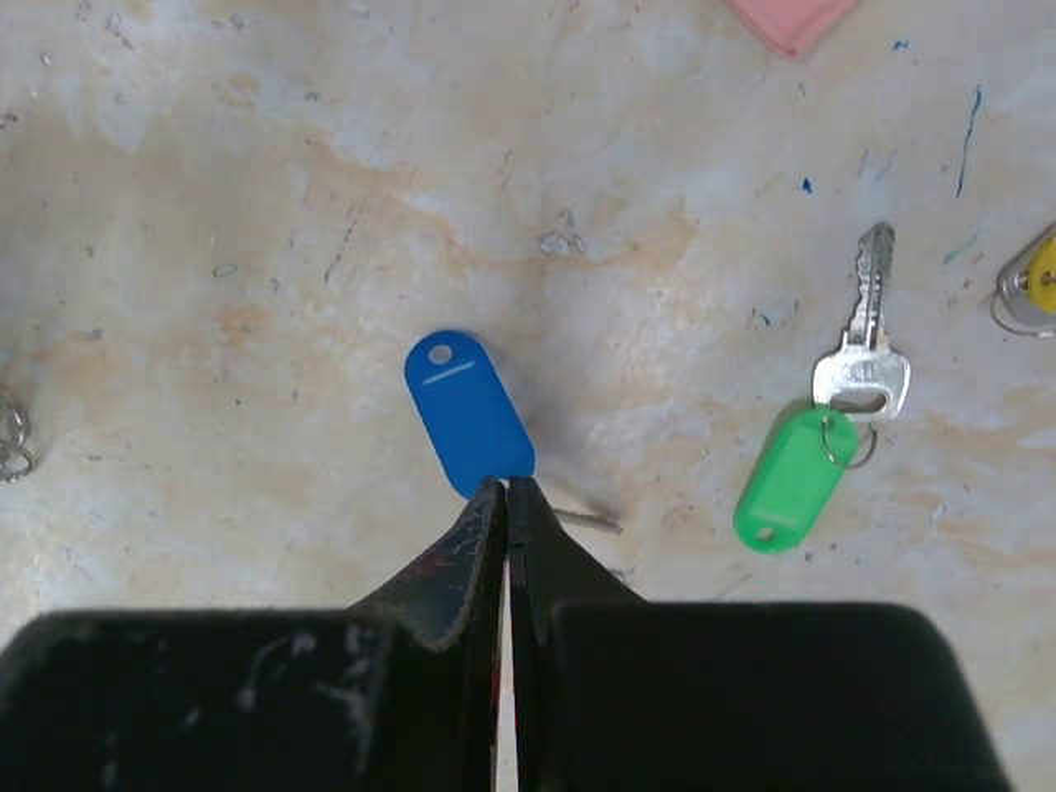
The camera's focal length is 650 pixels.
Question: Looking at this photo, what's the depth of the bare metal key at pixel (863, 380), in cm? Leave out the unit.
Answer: 17.5

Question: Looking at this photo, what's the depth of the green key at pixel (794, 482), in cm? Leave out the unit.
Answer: 18.3

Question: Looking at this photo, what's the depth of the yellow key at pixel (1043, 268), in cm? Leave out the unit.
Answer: 16.1

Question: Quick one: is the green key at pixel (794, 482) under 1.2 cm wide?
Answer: Nope

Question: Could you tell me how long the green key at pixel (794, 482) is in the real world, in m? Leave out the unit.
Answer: 0.048

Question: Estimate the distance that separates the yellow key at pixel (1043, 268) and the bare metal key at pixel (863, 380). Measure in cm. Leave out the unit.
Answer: 4.9

